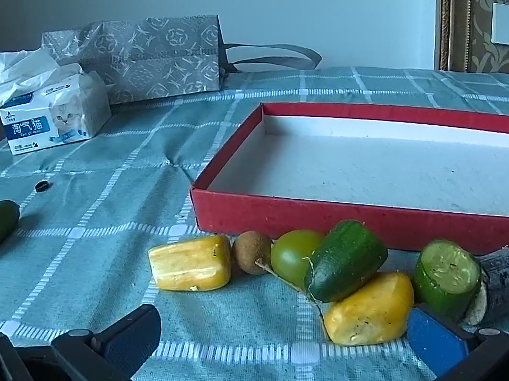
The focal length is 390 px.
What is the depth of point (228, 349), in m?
0.186
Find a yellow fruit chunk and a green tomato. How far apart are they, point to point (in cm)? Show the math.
Yellow fruit chunk: at (368, 308), depth ~ 17.5 cm
Green tomato: at (293, 256), depth ~ 20.6 cm
Offset in the image plane ~ 4.0 cm
Depth offset = 20.6 - 17.5 = 3.1 cm
Distance = sqrt(offset in the image plane**2 + depth offset**2) = sqrt(4.0**2 + 3.1**2) = 5.1 cm
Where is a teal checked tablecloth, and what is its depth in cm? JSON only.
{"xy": [80, 243], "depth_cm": 27.0}
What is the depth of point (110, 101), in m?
0.526
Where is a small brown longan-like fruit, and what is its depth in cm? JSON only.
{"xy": [251, 252], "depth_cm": 22.0}
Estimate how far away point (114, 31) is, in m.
0.501
